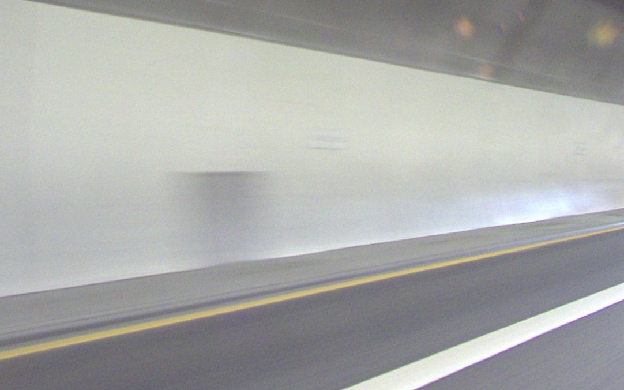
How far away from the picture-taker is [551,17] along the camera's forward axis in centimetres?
1230

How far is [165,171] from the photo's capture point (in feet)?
23.6

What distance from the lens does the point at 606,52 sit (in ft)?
49.5

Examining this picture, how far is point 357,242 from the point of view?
9533 mm

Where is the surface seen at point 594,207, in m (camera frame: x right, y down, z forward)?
(7.57, 0.30, 16.30)

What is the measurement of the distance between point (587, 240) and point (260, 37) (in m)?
7.12

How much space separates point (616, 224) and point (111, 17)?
1177cm

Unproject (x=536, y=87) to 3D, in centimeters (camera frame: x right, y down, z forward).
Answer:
(515, -240, 1362)

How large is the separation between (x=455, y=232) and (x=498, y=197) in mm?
2261

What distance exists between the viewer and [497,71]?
12201 millimetres

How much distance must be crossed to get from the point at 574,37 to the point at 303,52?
810 centimetres

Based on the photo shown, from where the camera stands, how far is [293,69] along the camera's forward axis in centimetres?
843

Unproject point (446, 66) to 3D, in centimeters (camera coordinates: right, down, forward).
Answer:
(252, -236, 1100)

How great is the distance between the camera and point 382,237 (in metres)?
9.95

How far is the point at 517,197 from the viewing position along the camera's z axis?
44.2 feet

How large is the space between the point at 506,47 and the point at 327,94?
493 cm

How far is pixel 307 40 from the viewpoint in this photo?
837cm
